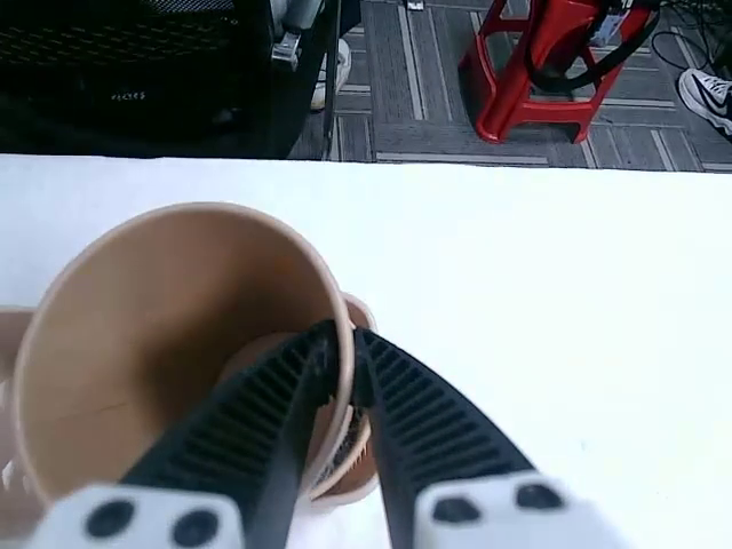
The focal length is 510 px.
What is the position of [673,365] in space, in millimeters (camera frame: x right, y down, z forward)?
(212, 64, 368)

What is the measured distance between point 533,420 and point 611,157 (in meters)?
1.296

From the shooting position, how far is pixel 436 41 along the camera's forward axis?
155.1cm

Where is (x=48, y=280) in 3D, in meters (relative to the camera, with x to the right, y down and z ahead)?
(-0.216, 0.004, 0.344)

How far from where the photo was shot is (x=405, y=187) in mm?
412

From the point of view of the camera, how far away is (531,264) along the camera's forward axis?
1.287 ft

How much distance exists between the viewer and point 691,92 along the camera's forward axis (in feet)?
5.339

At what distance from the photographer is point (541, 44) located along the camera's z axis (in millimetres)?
1196

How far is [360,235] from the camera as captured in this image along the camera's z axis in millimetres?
387

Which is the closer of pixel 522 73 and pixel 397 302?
pixel 397 302

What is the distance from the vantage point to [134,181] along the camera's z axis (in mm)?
387

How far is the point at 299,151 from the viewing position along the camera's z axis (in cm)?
126.2

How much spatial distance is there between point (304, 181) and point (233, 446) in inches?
13.05

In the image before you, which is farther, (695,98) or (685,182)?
(695,98)

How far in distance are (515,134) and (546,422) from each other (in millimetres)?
1216

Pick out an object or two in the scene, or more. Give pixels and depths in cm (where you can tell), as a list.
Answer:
- red stool [559,58]: 126.7 cm
- brown paper cup [160,333]

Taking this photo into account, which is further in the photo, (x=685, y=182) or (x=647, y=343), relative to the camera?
(x=685, y=182)

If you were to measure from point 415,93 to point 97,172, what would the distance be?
46.63 inches
